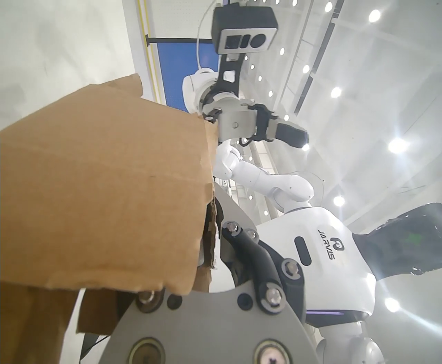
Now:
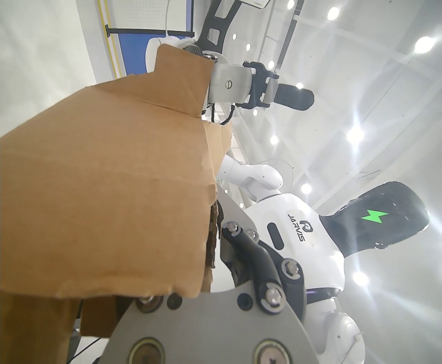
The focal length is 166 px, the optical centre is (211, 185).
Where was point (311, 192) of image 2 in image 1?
[345, 205]
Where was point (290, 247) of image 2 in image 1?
[318, 264]
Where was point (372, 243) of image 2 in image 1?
[408, 268]
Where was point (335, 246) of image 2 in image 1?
[368, 268]
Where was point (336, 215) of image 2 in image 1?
[371, 235]
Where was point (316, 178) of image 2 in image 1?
[350, 190]
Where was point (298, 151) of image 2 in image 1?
[332, 160]
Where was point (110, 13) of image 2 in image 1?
[150, 23]
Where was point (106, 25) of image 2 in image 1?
[146, 35]
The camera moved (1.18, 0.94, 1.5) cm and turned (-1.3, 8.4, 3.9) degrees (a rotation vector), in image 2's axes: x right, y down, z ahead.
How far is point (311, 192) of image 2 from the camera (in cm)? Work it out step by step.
In image 1: (345, 205)
Lens distortion: too large to triangulate
Estimated depth ≈ 437.3 cm
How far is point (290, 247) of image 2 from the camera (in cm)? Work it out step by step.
In image 1: (318, 264)
Lens distortion: small
Corrected for the turn = (318, 264) rotated by (1.3, -8.4, -3.9) degrees = (290, 247)
Disparity in x = 290 - 290 = 0 px, too small to triangulate
Estimated depth ≈ 38.0 cm
